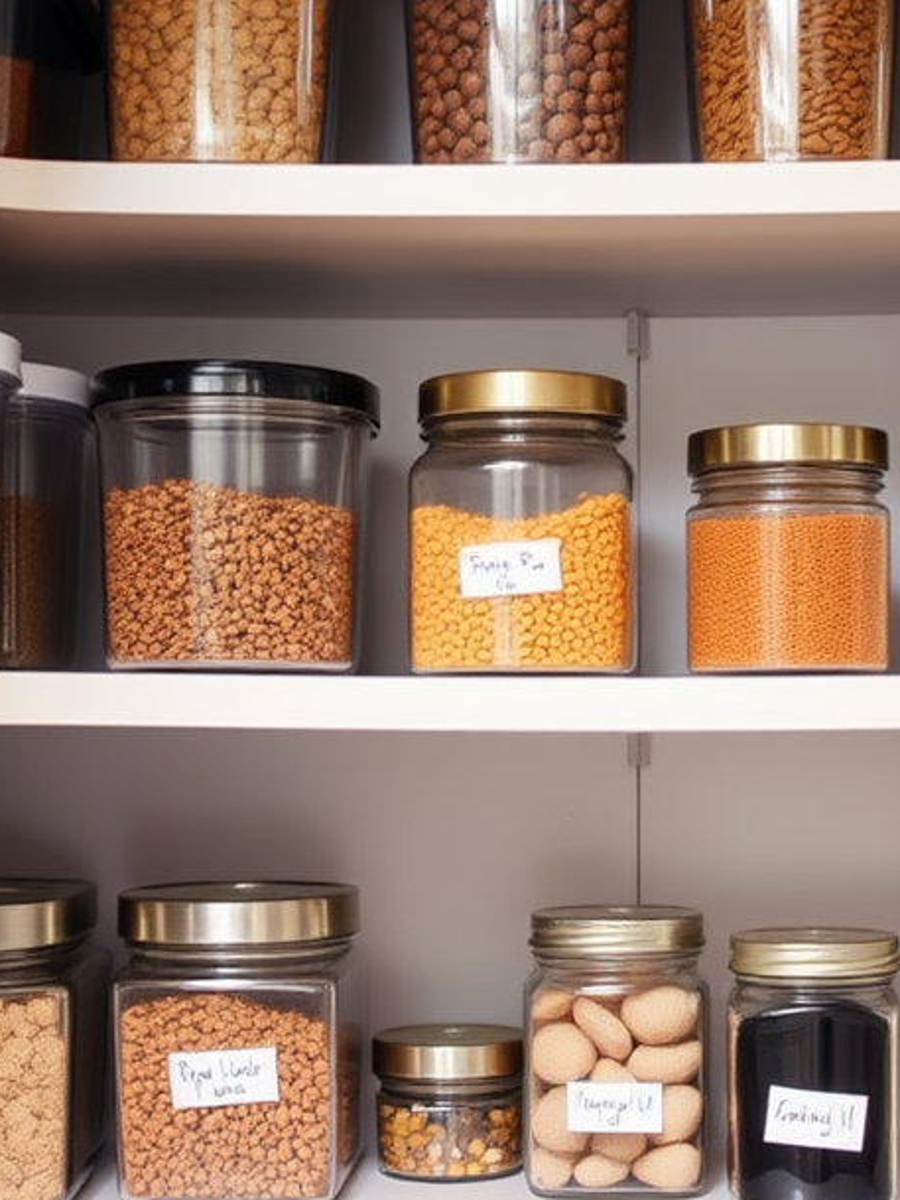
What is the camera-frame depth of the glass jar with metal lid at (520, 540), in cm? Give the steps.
Edges: (520, 369), (520, 673)
Real span parallel to the image plane ≈ 22.4 cm
Apparent span = 673 - 369 = 304 px
Focal length ≈ 1980 px
Depth = focal length × real span / apparent span = 1980 × 22.4 / 304 = 145.9 cm
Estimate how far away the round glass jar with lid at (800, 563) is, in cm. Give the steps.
Edges: (787, 423), (787, 673)
Real span parallel to the image plane ≈ 18.4 cm
Apparent span = 673 - 423 = 250 px
Depth = focal length × real span / apparent span = 1980 × 18.4 / 250 = 145.7 cm
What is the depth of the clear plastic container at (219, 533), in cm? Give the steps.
Edges: (235, 360), (235, 669)
Real span parallel to the image plane ≈ 22.8 cm
Apparent span = 669 - 360 = 309 px
Depth = focal length × real span / apparent span = 1980 × 22.8 / 309 = 146.1 cm
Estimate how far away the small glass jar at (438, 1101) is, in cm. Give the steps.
Edges: (447, 1023), (447, 1181)
Real span parallel to the image plane ≈ 12.6 cm
Apparent span = 1181 - 1023 = 158 px
Depth = focal length × real span / apparent span = 1980 × 12.6 / 158 = 157.9 cm
